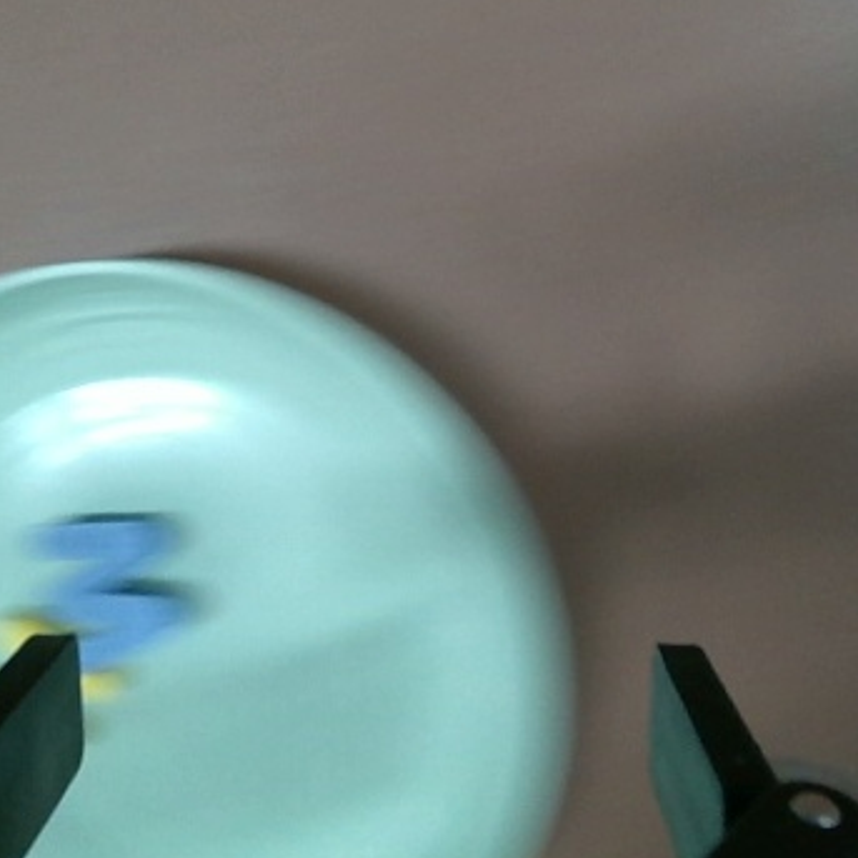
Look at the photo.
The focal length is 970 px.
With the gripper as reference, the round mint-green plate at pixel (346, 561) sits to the left.
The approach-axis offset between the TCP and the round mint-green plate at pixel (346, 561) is eight centimetres.
